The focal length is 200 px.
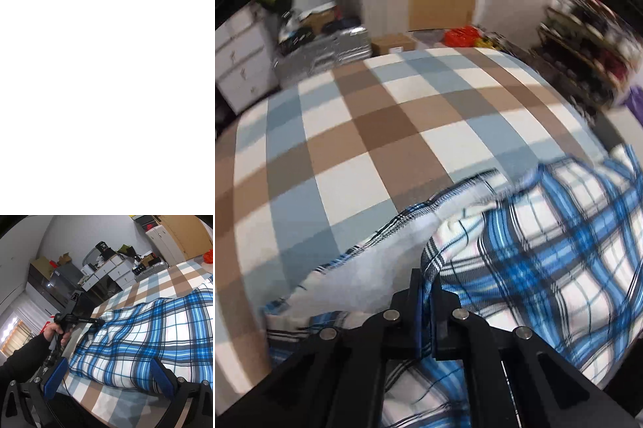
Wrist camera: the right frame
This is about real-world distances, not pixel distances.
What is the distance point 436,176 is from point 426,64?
20.7 cm

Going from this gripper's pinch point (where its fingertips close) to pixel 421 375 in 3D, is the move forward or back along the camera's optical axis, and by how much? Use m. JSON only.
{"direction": "back", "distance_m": 0.035}

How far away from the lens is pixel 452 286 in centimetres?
12.5

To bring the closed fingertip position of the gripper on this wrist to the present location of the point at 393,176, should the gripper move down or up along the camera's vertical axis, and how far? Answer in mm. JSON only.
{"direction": "up", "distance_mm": 72}

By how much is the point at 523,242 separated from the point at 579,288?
7.1 centimetres

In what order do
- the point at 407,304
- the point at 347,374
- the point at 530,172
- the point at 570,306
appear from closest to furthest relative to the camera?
the point at 347,374 < the point at 407,304 < the point at 570,306 < the point at 530,172

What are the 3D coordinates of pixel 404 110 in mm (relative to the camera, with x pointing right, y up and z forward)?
(-24, 106, 188)

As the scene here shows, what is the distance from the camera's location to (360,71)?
21.6cm

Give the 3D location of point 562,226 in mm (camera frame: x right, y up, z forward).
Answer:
(117, -9, 150)

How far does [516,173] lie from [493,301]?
0.114 meters

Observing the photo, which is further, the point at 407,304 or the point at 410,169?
the point at 410,169

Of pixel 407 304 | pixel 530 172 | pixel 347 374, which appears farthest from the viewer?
pixel 530 172

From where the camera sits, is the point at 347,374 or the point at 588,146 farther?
the point at 588,146

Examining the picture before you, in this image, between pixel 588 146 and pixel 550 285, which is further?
pixel 588 146

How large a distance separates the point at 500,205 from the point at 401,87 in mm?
176

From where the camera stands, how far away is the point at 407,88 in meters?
0.205

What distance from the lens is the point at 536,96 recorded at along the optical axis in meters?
0.247

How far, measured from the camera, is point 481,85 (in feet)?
0.752

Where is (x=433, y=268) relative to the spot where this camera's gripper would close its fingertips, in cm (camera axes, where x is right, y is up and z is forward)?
(0.5, 1.1, -1.2)

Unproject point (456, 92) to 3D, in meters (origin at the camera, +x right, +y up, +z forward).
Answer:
(0.033, 0.147, 0.212)

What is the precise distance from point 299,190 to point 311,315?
0.317 feet

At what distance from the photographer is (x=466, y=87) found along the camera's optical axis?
0.727 feet

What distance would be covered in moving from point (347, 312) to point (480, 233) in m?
0.102

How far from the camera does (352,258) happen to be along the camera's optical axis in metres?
0.124

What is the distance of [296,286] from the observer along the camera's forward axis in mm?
111

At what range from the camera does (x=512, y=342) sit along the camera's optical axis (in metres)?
0.061

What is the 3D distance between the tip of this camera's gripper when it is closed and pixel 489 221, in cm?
6.2
